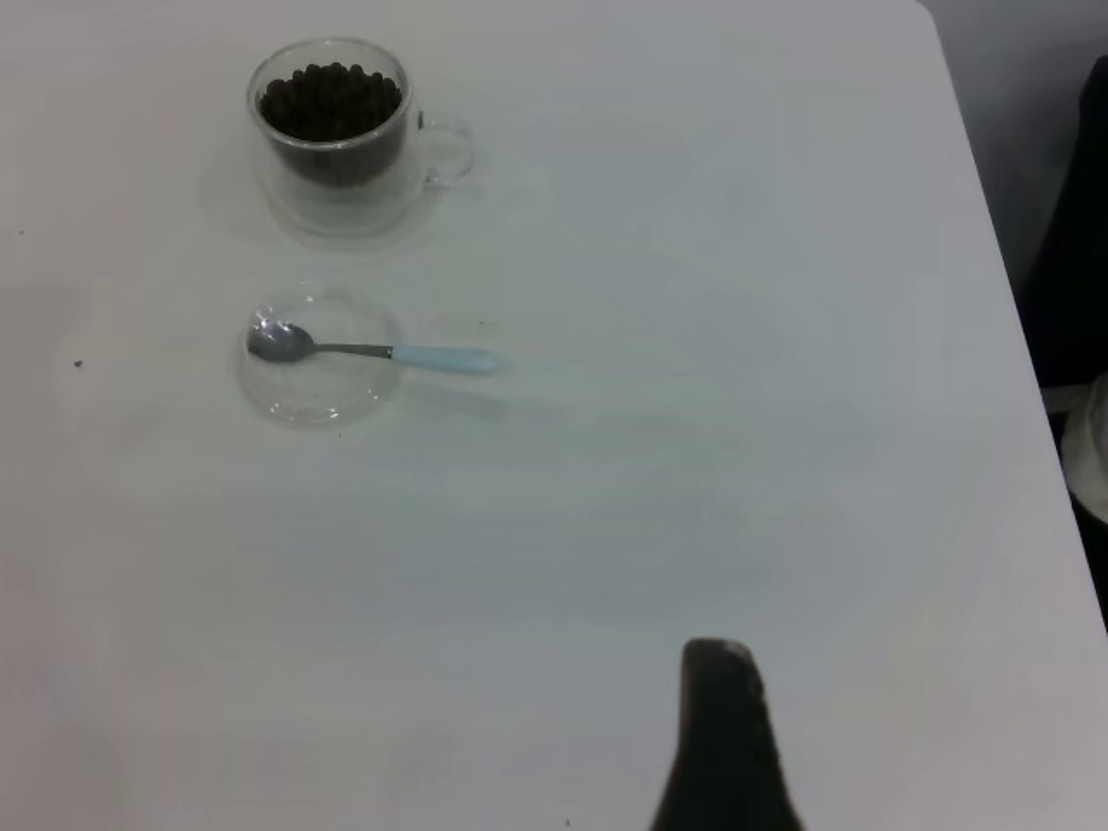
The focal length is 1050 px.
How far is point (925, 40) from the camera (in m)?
0.713
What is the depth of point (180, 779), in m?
0.450
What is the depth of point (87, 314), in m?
0.578
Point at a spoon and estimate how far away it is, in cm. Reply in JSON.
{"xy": [279, 341], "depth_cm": 55.9}
